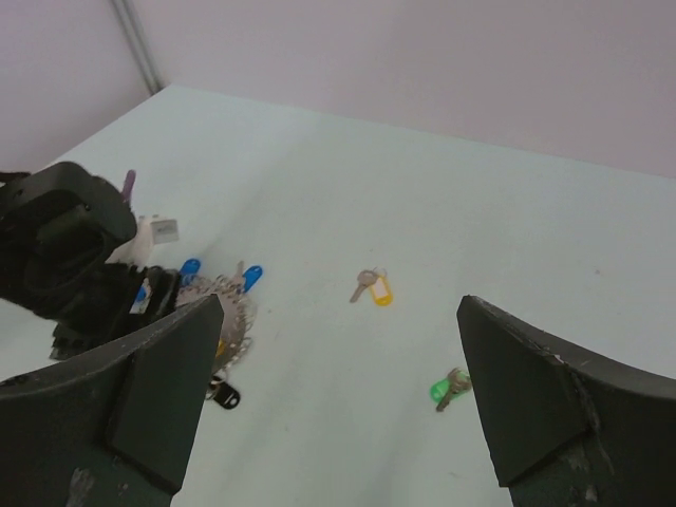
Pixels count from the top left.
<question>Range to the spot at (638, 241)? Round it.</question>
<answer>around 54 centimeters</answer>
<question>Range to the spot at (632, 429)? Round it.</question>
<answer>around 6 centimeters</answer>
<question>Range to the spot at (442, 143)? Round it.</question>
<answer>around 71 centimeters</answer>
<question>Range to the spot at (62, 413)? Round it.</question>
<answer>around 7 centimeters</answer>
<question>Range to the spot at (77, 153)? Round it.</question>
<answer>around 78 centimeters</answer>
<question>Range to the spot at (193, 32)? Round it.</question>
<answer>around 80 centimeters</answer>
